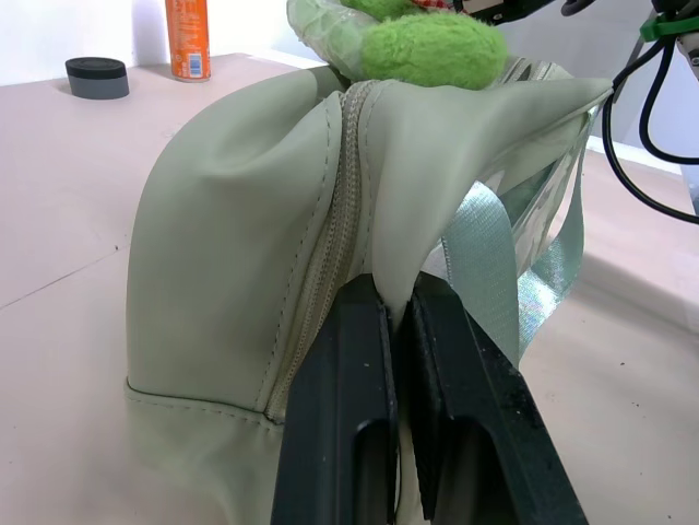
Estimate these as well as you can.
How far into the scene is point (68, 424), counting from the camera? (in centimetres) The camera is 18.1 centimetres from point (68, 424).
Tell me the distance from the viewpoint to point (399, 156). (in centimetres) I'd say 8.8 centimetres.
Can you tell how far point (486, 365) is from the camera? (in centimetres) Somewhere near 6.5 centimetres.
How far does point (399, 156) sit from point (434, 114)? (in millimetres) 15 millimetres or so.
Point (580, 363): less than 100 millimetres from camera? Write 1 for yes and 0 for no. 0
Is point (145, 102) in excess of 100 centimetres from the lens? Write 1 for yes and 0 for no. 0
